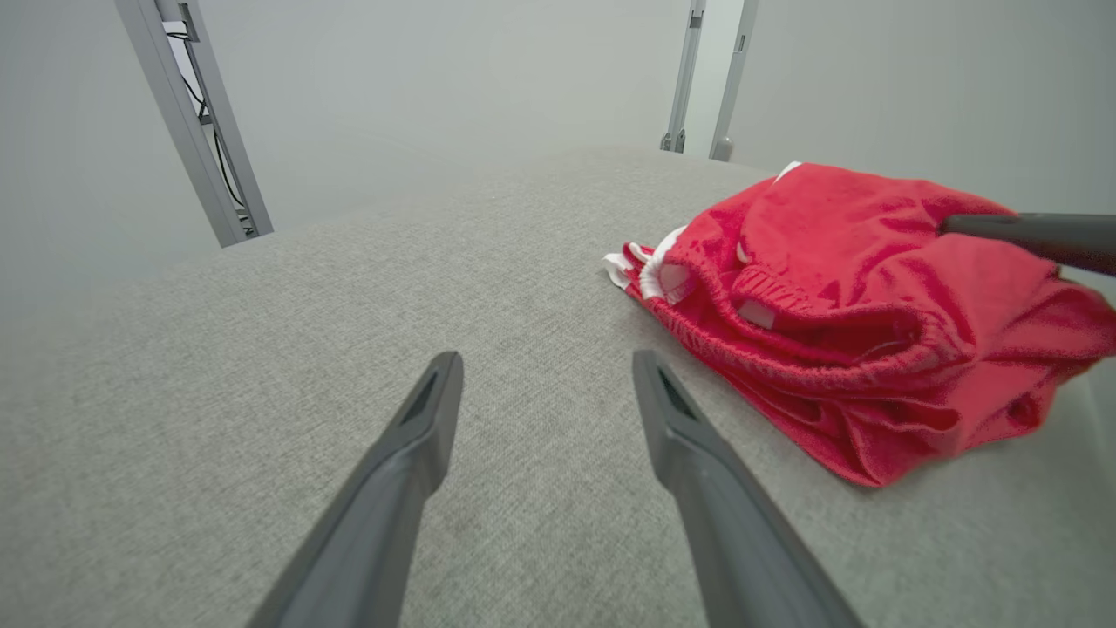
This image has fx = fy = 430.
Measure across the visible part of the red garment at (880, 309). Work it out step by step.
Physical size ≈ 15.9 cm
Opposite edges: (750, 188), (1015, 435)
Size in the image = sqrt((1015 - 750)^2 + (435 - 188)^2) = 362 px
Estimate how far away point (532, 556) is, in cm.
11.6
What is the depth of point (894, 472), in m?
0.14
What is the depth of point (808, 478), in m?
0.15
